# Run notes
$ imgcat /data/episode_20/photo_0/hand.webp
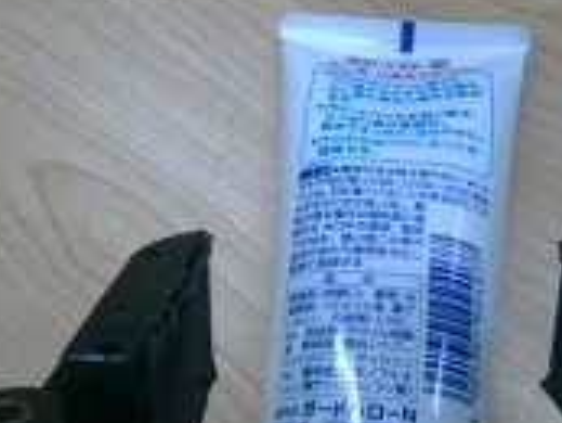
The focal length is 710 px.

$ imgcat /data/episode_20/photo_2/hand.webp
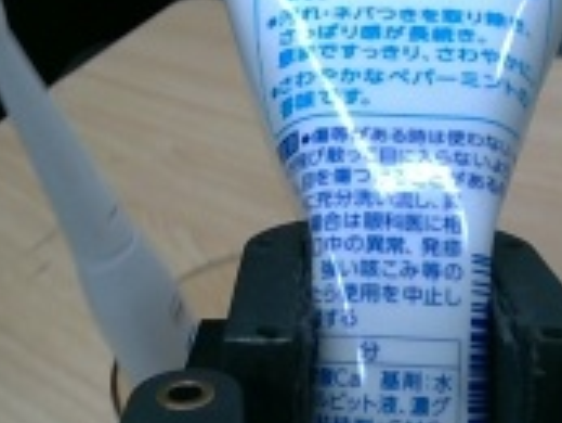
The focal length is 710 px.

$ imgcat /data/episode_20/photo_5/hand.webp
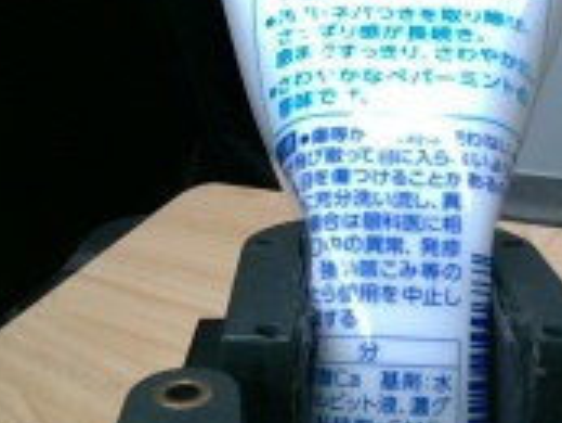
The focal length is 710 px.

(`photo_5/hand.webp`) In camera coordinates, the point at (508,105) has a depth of 0.088 m.
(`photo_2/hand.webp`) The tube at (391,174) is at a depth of 0.086 m.
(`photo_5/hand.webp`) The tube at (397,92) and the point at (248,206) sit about 0.460 m from each other.
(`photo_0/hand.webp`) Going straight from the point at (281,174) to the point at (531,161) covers 0.060 m.
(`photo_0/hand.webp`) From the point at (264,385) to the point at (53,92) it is 0.101 m.
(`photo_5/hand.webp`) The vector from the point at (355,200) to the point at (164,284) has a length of 0.406 m.
